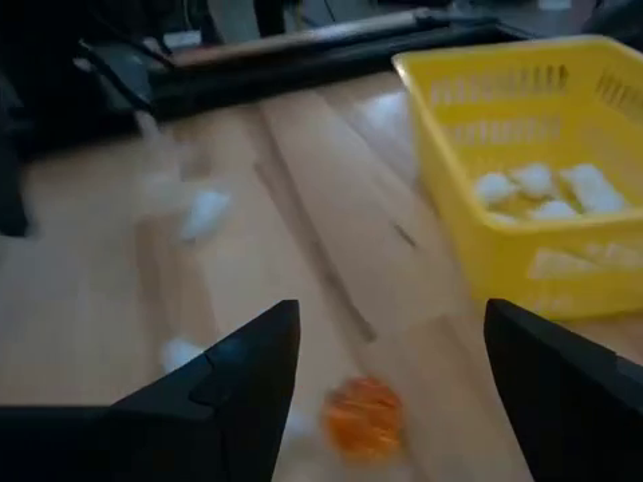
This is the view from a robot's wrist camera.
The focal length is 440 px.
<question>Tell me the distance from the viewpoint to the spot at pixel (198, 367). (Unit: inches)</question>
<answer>It's 2.8 inches away.</answer>
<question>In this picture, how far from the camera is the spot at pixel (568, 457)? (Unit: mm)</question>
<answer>Depth: 70 millimetres.</answer>
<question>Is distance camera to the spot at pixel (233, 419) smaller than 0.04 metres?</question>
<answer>no</answer>
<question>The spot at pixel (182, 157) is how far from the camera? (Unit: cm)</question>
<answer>The depth is 28.9 centimetres.</answer>
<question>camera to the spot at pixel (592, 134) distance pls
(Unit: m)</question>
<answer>0.221 metres.</answer>
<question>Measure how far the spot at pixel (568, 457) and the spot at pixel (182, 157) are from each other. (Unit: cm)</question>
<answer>About 27.2 centimetres apart.</answer>
